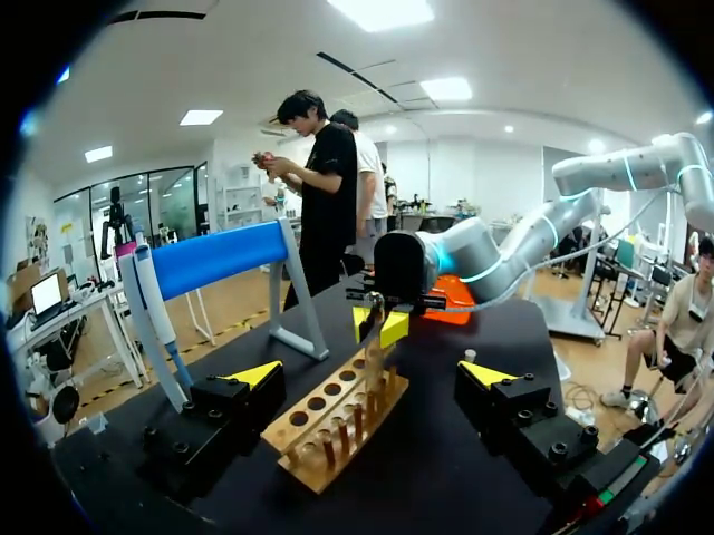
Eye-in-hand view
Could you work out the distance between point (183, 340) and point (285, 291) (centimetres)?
about 138.4 cm
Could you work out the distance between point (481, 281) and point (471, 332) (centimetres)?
about 18.7 cm
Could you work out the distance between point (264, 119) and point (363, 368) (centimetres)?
about 435.2 cm
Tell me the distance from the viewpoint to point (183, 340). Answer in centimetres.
about 162.1 cm
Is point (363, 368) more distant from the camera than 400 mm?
no
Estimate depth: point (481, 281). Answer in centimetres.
about 39.2 cm
